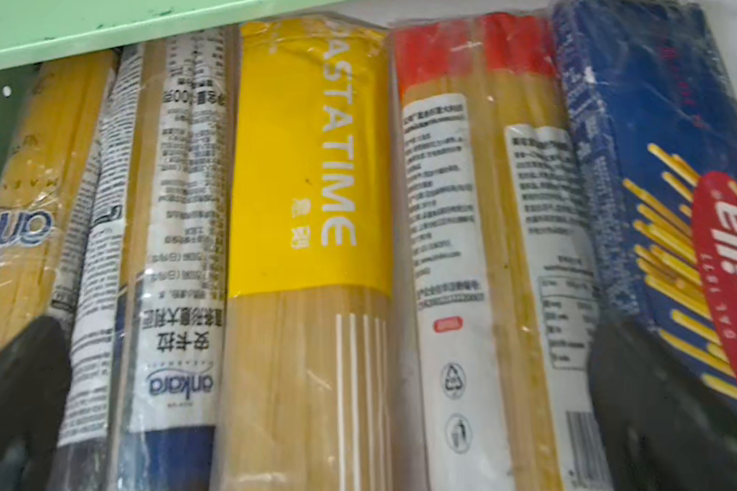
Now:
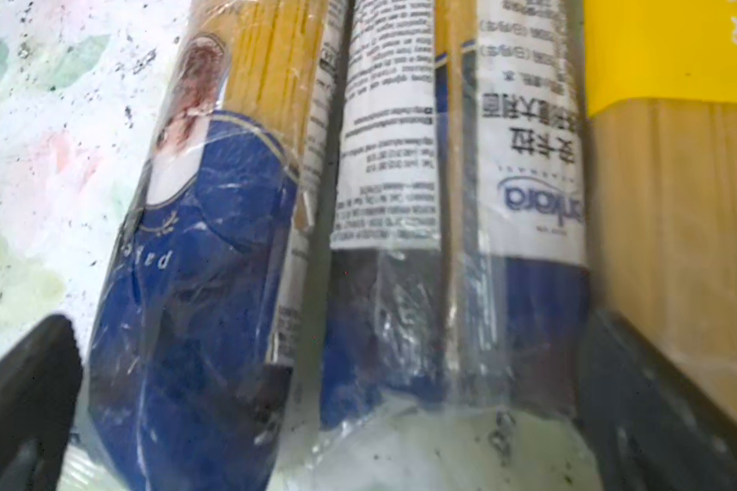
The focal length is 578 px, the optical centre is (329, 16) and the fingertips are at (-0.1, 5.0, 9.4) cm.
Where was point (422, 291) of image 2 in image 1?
[91, 470]
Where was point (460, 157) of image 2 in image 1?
[126, 362]
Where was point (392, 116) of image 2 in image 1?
[88, 339]
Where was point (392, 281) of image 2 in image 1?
[75, 467]
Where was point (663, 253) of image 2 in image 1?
[231, 407]
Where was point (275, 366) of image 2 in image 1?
out of view
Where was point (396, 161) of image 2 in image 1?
[86, 374]
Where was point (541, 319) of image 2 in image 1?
[163, 472]
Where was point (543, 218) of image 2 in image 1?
[174, 396]
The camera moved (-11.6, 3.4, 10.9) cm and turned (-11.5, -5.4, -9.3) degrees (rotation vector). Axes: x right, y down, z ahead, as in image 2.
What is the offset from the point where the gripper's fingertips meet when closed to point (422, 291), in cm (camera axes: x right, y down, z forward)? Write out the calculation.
Match in image 1: (91, 470)
Lens distortion: small
With the camera's turn undone = (91, 470) rotated by (11.5, 5.4, 9.3) degrees = (124, 263)
Parallax in x = 124 - 422 = -298 px
Pixels from centre = 124 - 329 = -205 px
Depth = (focal length * move right - pixels from centre * move ahead) / parallax = (578 * (-11.6) - (-205) * 10.9) / (-298) = (-6704.8 - (-2234.5)) / (-298) = -4470.3 / (-298) = 15.0 cm
Right of the camera ~ 2.4 cm
Down from the camera ~ 6.7 cm
Offset = (right, down, depth) - fingertips = (2.4, 6.7, 15.0) - (-0.1, 5.0, 9.4) = (2.5, 1.7, 5.6) cm
Would closing now pinch that exact spot? no
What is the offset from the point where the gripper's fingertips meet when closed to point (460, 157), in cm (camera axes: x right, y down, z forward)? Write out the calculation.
Match in image 1: (126, 362)
Lens distortion: small
With the camera's turn undone = (126, 362) rotated by (11.5, 5.4, 9.3) degrees = (162, 185)
Parallax in x = 162 - 460 = -298 px
Pixels from centre = 162 - 329 = -167 px
Depth = (focal length * move right - pixels from centre * move ahead) / parallax = (578 * (-11.6) - (-167) * 10.9) / (-298) = (-6704.8 - (-1820.3)) / (-298) = -4884.5 / (-298) = 16.4 cm
Right of the camera ~ 3.7 cm
Down from the camera ~ 3.7 cm
Offset = (right, down, depth) - fingertips = (3.7, 3.7, 16.4) - (-0.1, 5.0, 9.4) = (3.8, -1.3, 7.0) cm
Would closing now pinch that exact spot? no
